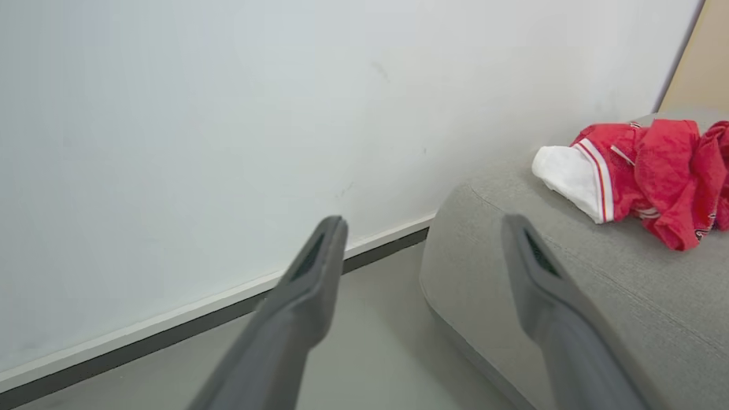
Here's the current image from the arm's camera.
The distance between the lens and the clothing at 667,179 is 38.2 cm.
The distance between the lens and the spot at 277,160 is 63.1 cm.
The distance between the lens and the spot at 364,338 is 70.9 cm.
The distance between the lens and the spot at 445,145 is 82.9 cm.
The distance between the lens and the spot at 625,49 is 102.8 cm.
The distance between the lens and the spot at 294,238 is 73.4 cm.
